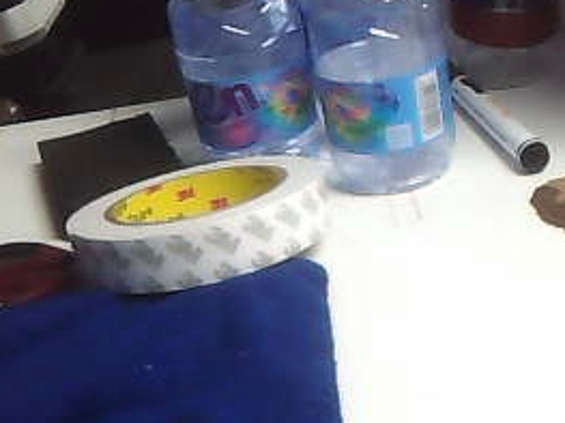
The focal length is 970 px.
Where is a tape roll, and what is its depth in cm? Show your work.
Position in the image: (192, 226)
Endpoints: (78, 259), (323, 191)
Apparent size = sqrt((323 - 78)**2 + (259 - 191)**2) = 254 px
Actual size ~ 10.9 cm
Depth = focal length * actual size / apparent size = 970 * 10.9 / 254 = 41.6 cm
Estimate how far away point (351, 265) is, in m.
0.445
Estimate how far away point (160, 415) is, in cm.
32.9
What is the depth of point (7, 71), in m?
2.273
